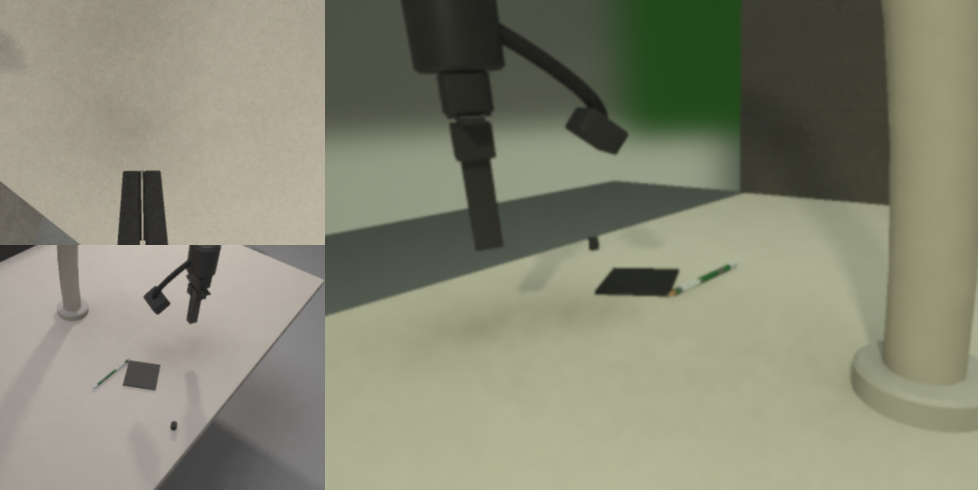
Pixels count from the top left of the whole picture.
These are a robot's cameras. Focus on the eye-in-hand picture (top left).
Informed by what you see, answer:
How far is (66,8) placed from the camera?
0.480ft

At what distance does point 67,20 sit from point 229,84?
126 mm

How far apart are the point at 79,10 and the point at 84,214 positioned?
0.229 metres

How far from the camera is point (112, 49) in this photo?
163 millimetres

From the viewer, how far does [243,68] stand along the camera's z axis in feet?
0.582

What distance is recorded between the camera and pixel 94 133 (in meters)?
0.202

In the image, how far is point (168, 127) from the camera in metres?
0.203

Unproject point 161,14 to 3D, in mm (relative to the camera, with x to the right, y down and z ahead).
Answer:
(-1, -71, 153)

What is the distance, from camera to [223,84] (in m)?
0.183

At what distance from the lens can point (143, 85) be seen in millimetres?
180

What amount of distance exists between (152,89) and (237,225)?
21.9 cm

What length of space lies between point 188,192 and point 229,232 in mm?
100

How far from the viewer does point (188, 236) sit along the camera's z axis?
11.98 inches

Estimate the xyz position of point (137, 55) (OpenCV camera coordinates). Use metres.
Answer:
(-0.019, -0.048, 0.166)

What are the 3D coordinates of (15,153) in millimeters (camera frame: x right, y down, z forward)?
(-145, 30, 210)

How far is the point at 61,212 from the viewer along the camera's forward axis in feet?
0.870
